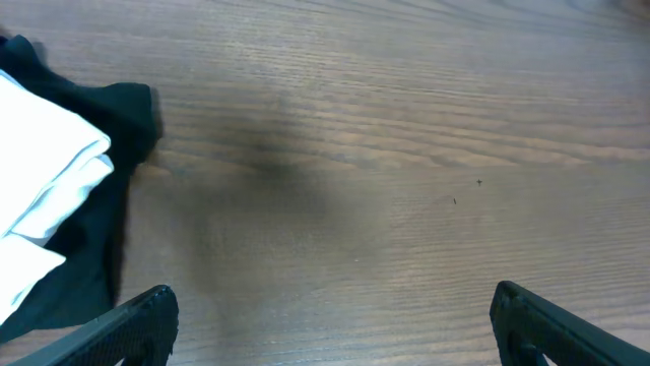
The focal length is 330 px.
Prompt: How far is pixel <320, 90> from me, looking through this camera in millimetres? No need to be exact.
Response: 328 millimeters from the camera.

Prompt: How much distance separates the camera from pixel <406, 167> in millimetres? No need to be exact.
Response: Depth: 318 millimeters.

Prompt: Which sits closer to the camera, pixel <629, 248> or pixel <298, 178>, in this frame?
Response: Pixel <298, 178> sits closer.

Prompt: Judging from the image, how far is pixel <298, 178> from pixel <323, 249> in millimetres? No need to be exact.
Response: 65 millimeters or so.

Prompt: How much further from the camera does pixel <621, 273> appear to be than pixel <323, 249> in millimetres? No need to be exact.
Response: Depth difference is 56 millimeters.

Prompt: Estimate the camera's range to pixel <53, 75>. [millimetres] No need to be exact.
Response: Maybe 272 millimeters.

